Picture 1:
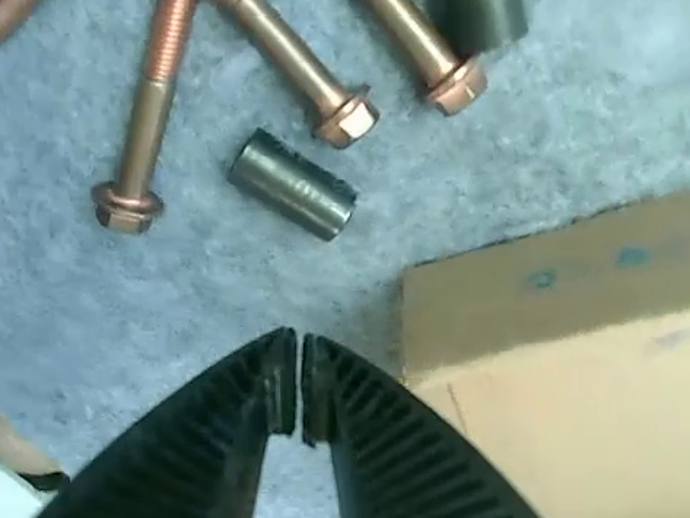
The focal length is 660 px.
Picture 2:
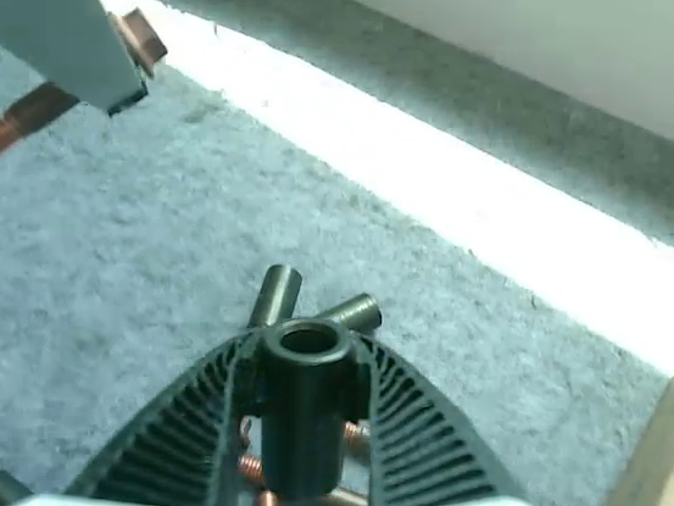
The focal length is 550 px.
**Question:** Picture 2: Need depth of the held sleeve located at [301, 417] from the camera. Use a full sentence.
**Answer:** The held sleeve located at [301, 417] appears at a camera distance of 11.2 cm.

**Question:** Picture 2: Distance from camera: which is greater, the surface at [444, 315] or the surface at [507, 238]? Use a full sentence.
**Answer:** Of the surface at [444, 315] and the surface at [507, 238], the one farther from the camera is the surface at [507, 238].

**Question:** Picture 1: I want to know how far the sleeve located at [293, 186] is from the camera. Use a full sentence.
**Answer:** From the lens, the sleeve located at [293, 186] is about 17.6 cm away.

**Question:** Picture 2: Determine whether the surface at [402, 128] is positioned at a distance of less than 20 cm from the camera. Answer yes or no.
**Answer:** no

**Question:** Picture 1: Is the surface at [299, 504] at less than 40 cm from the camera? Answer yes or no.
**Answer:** yes

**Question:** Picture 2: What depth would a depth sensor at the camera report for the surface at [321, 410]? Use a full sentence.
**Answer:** Seen from the camera, the surface at [321, 410] lies at a depth of 11.2 cm.

